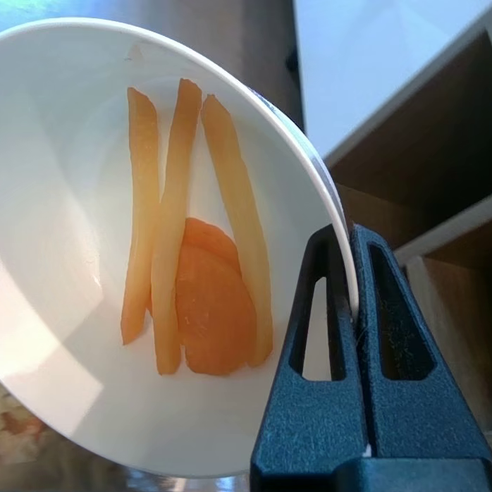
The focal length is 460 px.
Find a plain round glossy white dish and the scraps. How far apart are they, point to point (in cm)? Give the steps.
Plain round glossy white dish: pixel (33, 239), depth ≈ 14.0 cm
Scraps: pixel (196, 283), depth ≈ 14.5 cm
Difference across the image ≈ 5.2 cm
Depth difference = 14.5 − 14.0 = 0.5 cm
Straight-line distance = √(difference across the image² + depth difference²) = √(5.2² + 0.5²) = 5.2 cm
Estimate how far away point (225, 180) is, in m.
0.134
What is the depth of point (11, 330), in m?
0.137
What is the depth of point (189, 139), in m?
0.130
